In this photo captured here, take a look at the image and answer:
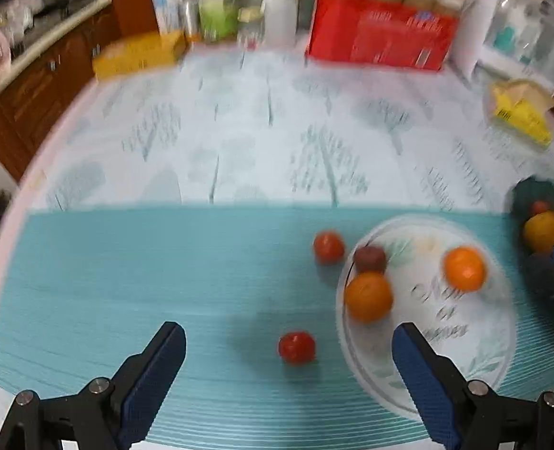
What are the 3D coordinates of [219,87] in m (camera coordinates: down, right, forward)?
(-0.217, -0.090, 0.418)

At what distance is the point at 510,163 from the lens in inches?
13.61

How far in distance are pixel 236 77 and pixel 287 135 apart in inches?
6.87

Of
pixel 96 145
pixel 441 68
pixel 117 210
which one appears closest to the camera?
pixel 117 210

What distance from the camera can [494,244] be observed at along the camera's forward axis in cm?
26.7

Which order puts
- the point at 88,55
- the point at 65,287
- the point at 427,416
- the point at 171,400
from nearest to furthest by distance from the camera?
the point at 427,416
the point at 171,400
the point at 65,287
the point at 88,55

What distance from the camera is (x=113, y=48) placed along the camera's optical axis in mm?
470

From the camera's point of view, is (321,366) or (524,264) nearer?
(321,366)

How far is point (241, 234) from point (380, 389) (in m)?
0.183

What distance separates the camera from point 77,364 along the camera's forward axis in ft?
0.652

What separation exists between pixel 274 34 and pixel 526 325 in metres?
0.611

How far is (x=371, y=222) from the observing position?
281 mm

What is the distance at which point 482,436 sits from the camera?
0.045 meters

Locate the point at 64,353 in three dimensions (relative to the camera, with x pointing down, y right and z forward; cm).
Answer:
(11.5, -20.3, 20.2)

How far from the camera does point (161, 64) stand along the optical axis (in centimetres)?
46.3

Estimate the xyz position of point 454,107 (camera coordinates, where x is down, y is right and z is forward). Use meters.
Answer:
(-0.212, 0.306, 0.416)

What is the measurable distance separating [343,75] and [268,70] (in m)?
0.127

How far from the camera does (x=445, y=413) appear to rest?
6.0cm

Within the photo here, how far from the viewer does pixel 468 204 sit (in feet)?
0.976

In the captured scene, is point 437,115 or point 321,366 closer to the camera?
point 321,366

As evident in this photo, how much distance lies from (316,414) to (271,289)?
0.359 feet

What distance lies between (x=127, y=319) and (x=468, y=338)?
12.22 inches

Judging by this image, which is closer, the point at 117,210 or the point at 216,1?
the point at 117,210
